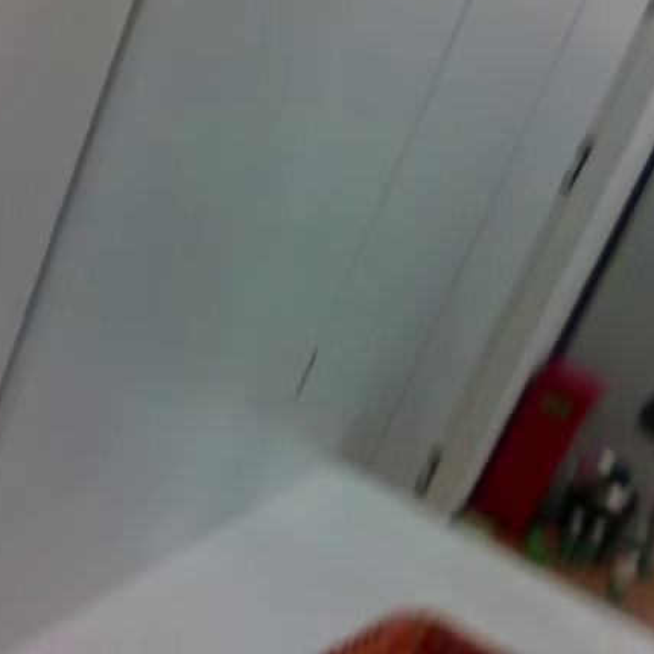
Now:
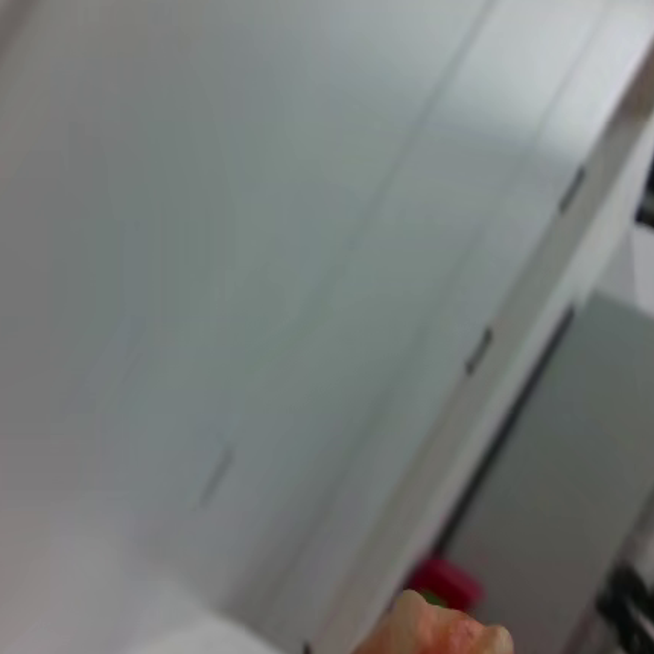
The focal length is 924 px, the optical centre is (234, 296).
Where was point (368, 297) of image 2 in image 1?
[424, 201]
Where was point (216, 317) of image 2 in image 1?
[281, 275]
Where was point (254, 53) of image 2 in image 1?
[277, 94]
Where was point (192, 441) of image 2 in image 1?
[278, 364]
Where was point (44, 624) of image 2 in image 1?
[183, 516]
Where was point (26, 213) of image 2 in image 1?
[122, 276]
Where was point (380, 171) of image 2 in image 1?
[415, 108]
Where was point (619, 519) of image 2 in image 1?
out of view
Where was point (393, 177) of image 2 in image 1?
[429, 106]
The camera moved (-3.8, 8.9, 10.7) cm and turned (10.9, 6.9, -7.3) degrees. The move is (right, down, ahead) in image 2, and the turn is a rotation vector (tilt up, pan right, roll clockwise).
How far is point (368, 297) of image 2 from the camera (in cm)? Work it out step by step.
Same point in image 1: (424, 201)
Lens distortion: small
Without the rotation = (424, 201) rotated by (-10.9, -6.9, 7.3) degrees = (310, 395)
Disparity in y = 395 - 297 = 98 px
Pixels from centre = 395 - 296 = 99 px
Depth = (focal length · move down - pixels from centre · move ahead) / disparity = (924 · 8.9 - 99 · 10.7) / 98 = (8223.6 - 1059.3) / 98 = 7164.3 / 98 = 73.1 cm
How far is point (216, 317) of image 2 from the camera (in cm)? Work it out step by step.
Same point in image 1: (281, 275)
Lens distortion: small
Without the rotation = (281, 275) rotated by (-10.9, -6.9, 7.3) degrees = (160, 451)
Disparity in y = 451 - 317 = 134 px
Pixels from centre = 451 - 296 = 155 px
Depth = (focal length · move down - pixels from centre · move ahead) / disparity = (924 · 8.9 - 155 · 10.7) / 134 = (8223.6 - 1658.5) / 134 = 6565.1 / 134 = 49.0 cm
